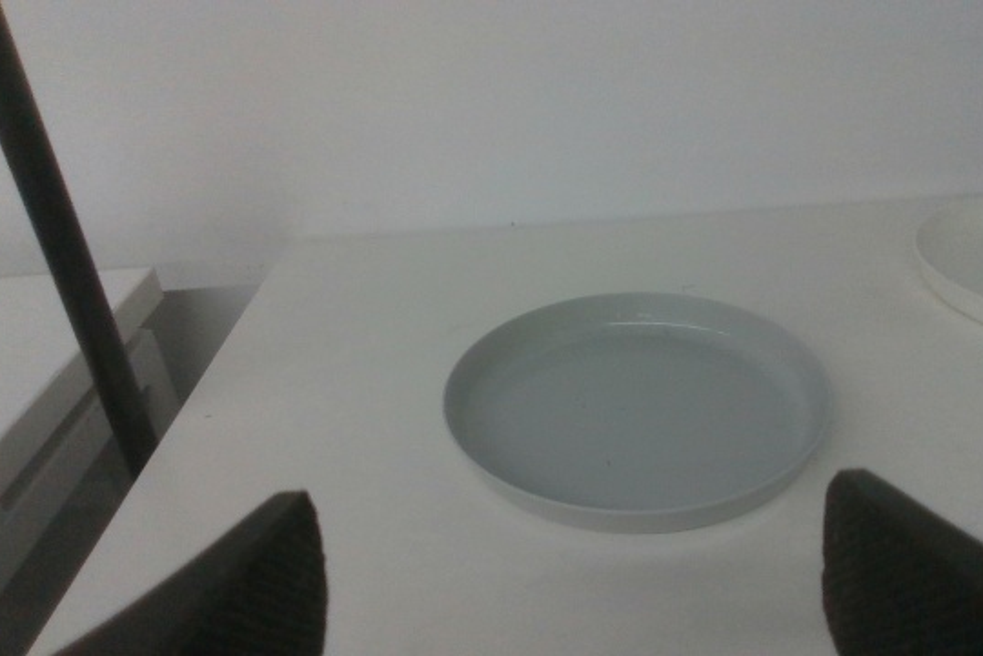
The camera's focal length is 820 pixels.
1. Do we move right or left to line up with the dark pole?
left
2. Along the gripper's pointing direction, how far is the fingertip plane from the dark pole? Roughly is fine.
28 cm
